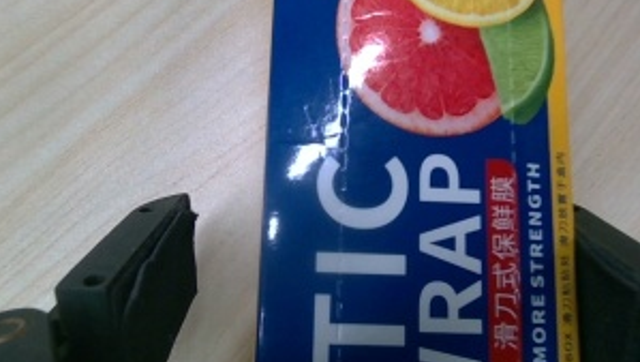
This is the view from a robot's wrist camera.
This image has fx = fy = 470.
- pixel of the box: (412, 202)
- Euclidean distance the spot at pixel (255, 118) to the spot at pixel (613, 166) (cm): 10.3
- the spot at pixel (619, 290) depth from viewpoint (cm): 6.2
